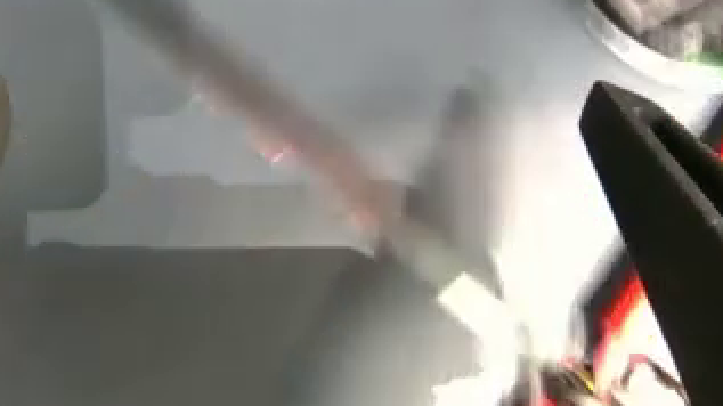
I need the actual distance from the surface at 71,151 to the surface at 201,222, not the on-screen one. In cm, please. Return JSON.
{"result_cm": 3.1}
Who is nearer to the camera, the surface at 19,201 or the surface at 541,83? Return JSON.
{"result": "surface at 19,201"}
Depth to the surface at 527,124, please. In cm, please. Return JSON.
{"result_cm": 17.0}
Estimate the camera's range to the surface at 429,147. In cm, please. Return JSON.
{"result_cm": 16.5}
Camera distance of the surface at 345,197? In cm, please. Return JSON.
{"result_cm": 16.0}
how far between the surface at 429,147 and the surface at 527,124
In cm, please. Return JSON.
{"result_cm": 2.3}
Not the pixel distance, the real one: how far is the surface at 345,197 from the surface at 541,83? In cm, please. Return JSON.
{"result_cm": 5.1}
